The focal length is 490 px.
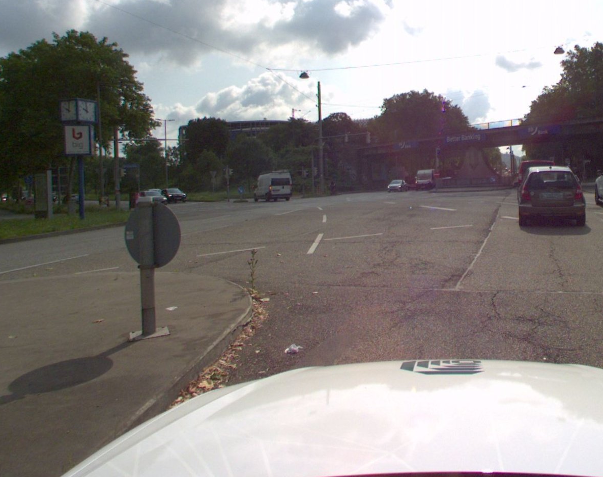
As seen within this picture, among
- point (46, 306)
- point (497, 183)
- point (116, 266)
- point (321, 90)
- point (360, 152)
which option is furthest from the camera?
point (360, 152)

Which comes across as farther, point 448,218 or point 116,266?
point 448,218

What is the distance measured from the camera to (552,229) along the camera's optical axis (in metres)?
12.0

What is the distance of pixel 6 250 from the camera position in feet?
56.9

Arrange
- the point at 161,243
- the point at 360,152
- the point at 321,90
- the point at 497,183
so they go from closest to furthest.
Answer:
the point at 161,243
the point at 497,183
the point at 321,90
the point at 360,152

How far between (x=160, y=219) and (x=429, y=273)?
21.3m

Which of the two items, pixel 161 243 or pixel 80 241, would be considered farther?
pixel 80 241

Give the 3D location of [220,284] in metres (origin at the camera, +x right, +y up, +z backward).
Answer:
(-1.02, -0.60, -7.71)

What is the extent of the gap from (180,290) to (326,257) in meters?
3.46

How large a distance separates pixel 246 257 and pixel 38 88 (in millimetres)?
43579

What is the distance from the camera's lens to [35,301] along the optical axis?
767cm

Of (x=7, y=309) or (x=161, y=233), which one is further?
(x=161, y=233)

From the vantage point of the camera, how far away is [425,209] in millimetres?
19466

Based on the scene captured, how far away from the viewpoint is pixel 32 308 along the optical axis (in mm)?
7271

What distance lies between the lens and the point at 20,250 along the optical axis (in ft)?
54.7

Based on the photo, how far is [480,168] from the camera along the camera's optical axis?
55.5 m

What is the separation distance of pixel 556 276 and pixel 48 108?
50.2m

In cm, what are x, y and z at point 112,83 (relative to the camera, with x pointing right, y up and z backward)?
(-1530, 1324, -4660)

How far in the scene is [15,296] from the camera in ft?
27.3

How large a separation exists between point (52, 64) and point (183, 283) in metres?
45.1

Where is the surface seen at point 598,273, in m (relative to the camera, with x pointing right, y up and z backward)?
(4.57, -0.60, -6.88)

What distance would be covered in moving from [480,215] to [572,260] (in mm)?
8434

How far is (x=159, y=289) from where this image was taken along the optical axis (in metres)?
7.72
